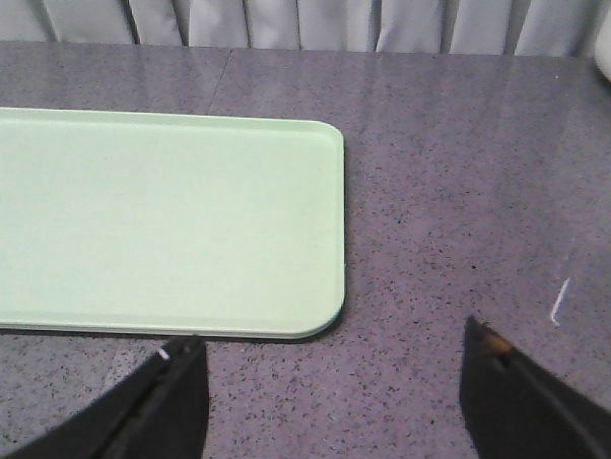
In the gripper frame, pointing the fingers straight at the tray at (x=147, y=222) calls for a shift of 13.9 centimeters to the left and 5.8 centimeters down.
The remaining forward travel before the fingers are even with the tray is 26.4 centimeters.
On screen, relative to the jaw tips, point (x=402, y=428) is lower.
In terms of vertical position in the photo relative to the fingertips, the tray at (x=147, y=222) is further up.
